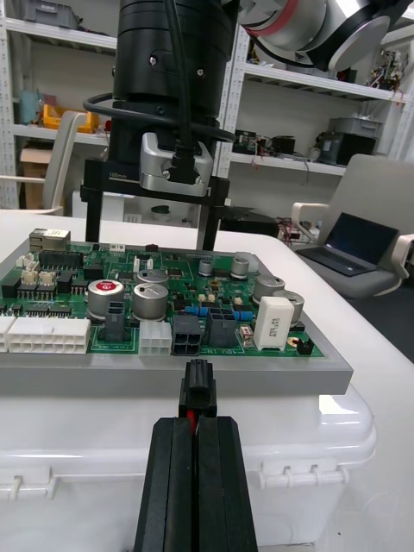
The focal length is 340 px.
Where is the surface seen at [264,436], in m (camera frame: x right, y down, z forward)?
(0.030, 0.081, 0.168)

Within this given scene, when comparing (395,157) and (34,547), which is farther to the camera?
(395,157)

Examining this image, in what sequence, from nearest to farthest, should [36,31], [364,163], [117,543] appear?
[117,543], [364,163], [36,31]

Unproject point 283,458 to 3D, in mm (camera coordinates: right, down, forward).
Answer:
(40, 93, 169)

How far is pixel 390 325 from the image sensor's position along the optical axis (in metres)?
2.08

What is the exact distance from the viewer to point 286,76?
7.890ft

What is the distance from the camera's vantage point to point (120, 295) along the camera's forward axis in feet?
0.57

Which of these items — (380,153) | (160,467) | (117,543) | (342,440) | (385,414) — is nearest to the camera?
(160,467)

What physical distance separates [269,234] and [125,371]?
2.76 m

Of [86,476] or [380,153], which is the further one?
[380,153]

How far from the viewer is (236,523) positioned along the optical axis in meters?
0.08

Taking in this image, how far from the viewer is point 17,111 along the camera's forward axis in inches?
91.92

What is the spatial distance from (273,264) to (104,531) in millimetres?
611

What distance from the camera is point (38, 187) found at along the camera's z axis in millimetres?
2424

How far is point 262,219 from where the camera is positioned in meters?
2.82

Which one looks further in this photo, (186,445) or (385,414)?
(385,414)

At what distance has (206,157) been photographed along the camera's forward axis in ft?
0.63

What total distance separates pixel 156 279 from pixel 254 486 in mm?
125

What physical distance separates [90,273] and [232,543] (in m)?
0.18

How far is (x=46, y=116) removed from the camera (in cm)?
227.8

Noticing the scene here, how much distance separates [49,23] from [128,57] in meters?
2.47

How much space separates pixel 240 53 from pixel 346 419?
104.22 inches

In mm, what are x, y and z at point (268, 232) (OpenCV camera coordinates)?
(533, -350, 2801)
